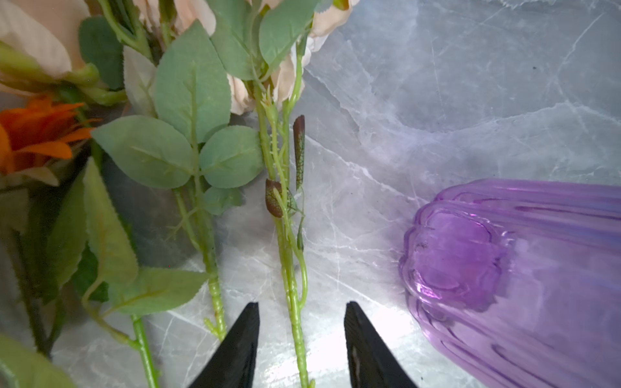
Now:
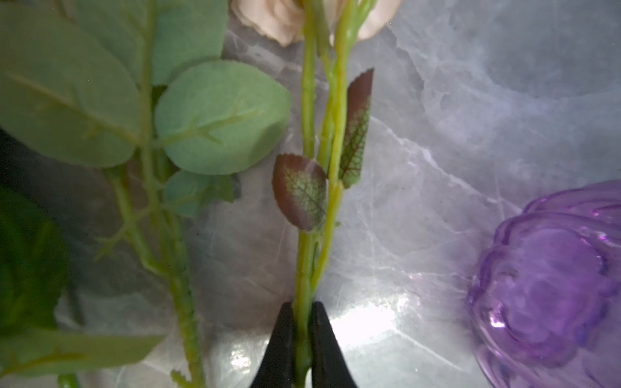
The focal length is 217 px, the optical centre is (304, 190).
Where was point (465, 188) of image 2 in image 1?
[392, 191]
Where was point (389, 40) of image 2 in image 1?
[335, 103]
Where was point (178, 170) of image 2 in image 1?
[210, 186]
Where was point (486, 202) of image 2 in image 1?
[407, 200]
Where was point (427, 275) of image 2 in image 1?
[372, 250]
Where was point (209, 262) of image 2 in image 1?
[227, 247]
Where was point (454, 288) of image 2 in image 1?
[392, 259]
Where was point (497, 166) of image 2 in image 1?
[412, 176]
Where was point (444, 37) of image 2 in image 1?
[369, 99]
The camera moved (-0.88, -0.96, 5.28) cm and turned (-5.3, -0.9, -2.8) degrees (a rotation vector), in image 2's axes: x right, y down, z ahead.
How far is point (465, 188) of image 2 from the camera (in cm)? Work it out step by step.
In image 1: (392, 191)
Lens distortion: small
Without the rotation = (392, 191) rotated by (5.3, 0.9, 2.8) degrees = (397, 175)
Shift in x = 397 − 465 = -68 px
Pixels from centre = 397 − 304 = 93 px
Depth = (focal length × move right − pixels from centre × move ahead) / shift = (217 × (-0.88) − 93 × 5.28) / (-68) = (-190.96 − 491.04) / (-68) = -682 / (-68) = 10.0 cm
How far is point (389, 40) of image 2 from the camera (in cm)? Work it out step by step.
In image 1: (335, 103)
Lens distortion: small, but non-square pixels can throw off triangulation
Depth ≈ 9.2 cm
